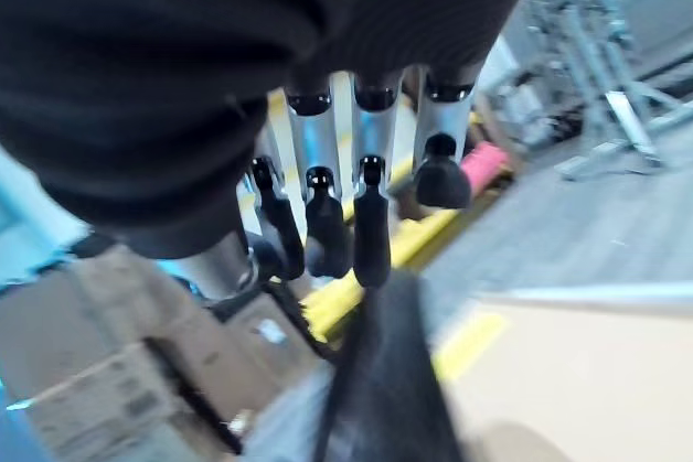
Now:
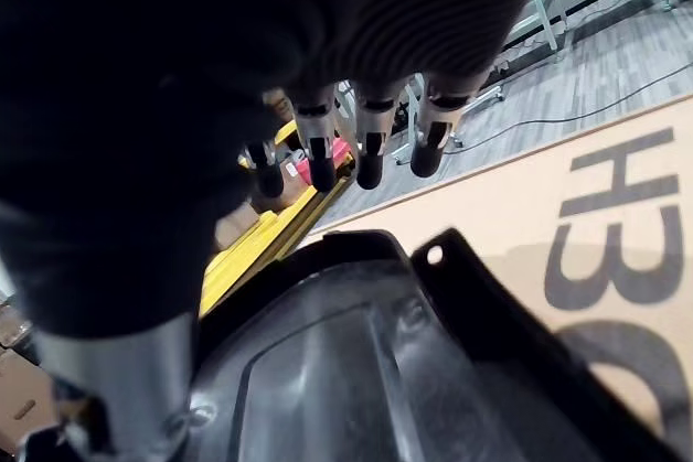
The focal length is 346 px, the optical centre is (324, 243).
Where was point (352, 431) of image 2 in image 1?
out of view
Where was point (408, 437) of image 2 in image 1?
out of view
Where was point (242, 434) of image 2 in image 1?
out of view
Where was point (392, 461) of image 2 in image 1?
out of view
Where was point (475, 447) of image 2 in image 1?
out of view
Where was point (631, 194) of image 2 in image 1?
out of view
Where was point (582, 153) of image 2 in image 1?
out of view
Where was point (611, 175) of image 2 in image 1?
out of view
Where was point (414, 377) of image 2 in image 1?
out of view
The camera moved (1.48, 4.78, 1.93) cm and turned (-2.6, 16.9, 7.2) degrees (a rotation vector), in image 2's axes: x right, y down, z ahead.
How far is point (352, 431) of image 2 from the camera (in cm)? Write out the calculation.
Same point in image 1: out of view, so can't triangulate
Depth by eye ≈ 11.7 cm
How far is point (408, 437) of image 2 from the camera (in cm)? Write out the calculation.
Same point in image 1: out of view, so can't triangulate
Depth by eye ≈ 10.9 cm
